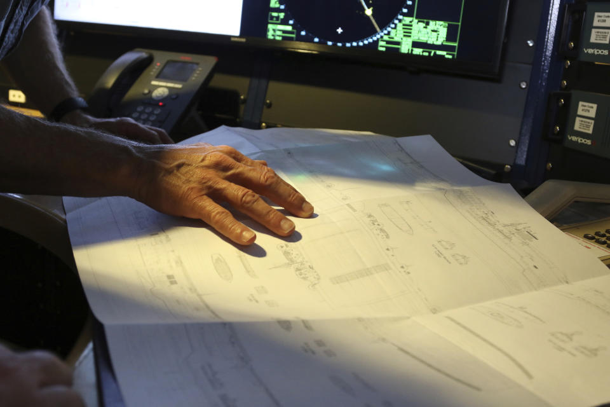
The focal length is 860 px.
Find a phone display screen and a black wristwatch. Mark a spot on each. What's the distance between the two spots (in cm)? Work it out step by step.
Phone display screen: pixel (177, 70), depth ≈ 126.5 cm
Black wristwatch: pixel (67, 107), depth ≈ 120.6 cm
Difference across the image ≈ 15.7 cm
Depth difference = 126.5 - 120.6 = 5.9 cm
Distance = √(difference across the image² + depth difference²) = √(15.7² + 5.9²) = 16.8 cm
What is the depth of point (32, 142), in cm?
88.4
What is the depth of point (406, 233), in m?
0.85
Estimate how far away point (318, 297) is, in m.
0.76
